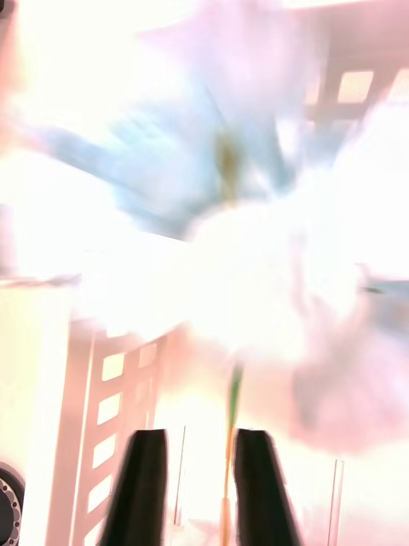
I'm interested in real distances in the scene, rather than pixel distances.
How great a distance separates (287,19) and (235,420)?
1.018ft

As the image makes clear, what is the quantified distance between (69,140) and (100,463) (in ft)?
0.872

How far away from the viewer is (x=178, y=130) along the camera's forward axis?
0.268 m

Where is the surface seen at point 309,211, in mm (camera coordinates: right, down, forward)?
(75, -44, 235)

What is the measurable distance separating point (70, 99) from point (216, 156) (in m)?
0.160

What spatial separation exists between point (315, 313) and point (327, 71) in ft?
0.592

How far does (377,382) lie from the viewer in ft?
0.733

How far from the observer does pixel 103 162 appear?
0.286 metres

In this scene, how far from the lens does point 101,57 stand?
0.302 meters

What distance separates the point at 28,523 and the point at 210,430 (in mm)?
128

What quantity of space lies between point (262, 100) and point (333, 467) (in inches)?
10.74

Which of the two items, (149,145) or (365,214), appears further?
(149,145)

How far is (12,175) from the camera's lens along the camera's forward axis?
32.0 centimetres

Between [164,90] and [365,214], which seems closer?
[365,214]

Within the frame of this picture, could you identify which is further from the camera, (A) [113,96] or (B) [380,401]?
(A) [113,96]

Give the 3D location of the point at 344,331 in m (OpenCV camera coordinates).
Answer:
(0.098, 0.040, 0.231)

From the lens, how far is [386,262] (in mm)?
225

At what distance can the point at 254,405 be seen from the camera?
0.245m

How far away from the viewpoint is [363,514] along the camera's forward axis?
22.2 cm

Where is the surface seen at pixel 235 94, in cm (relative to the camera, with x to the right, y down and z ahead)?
(2.6, -14.1, 26.2)

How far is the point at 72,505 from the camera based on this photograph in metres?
0.176
